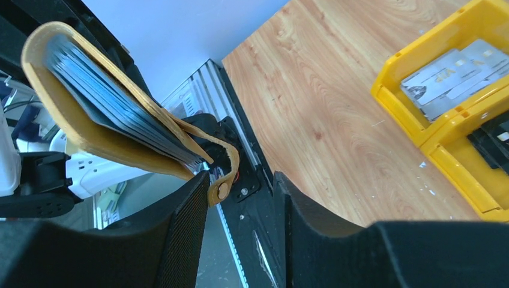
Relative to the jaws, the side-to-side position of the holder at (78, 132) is 58 millimetres to the left.
